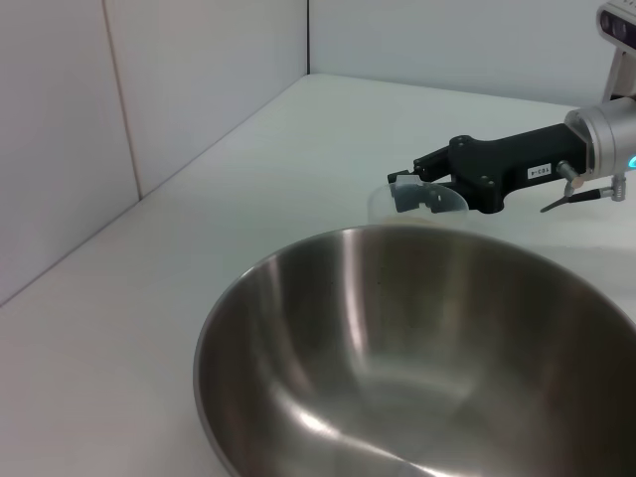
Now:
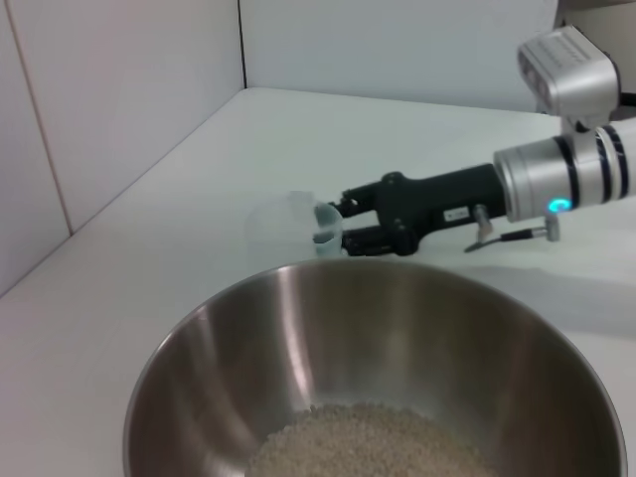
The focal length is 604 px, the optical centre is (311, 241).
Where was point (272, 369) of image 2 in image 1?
[330, 324]
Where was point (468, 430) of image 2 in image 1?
[515, 397]
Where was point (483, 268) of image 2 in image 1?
[535, 256]
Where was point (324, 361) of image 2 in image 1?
[379, 322]
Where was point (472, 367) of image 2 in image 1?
[523, 337]
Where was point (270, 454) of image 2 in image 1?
[324, 402]
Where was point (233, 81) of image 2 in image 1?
[296, 68]
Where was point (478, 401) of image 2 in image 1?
[527, 370]
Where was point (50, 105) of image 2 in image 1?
[133, 73]
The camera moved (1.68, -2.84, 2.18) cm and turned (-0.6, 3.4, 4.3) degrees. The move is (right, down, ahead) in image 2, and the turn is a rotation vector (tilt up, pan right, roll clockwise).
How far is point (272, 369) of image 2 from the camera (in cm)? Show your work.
Same point in image 1: (330, 324)
Lens distortion: small
Without the rotation = (330, 324) rotated by (0.6, -3.4, -4.3) degrees = (300, 317)
Parallax in y = 317 - 369 = -52 px
Pixels from centre = 317 - 241 = 76 px
Depth = (focal length * move down - pixels from centre * move ahead) / parallax = (604 * (-2.84) - 76 * 2.18) / (-52) = (-1715.36 - 165.68) / (-52) = -1881.04 / (-52) = 36.2 cm
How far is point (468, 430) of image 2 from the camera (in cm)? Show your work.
Same point in image 1: (515, 397)
Lens distortion: small
Without the rotation = (515, 397) rotated by (0.6, -3.4, -4.3) degrees = (486, 373)
Parallax in y = 373 - 430 = -57 px
Pixels from centre = 373 - 241 = 132 px
Depth = (focal length * move down - pixels from centre * move ahead) / parallax = (604 * (-2.84) - 132 * 2.18) / (-57) = (-1715.36 - 287.76) / (-57) = -2003.12 / (-57) = 35.1 cm
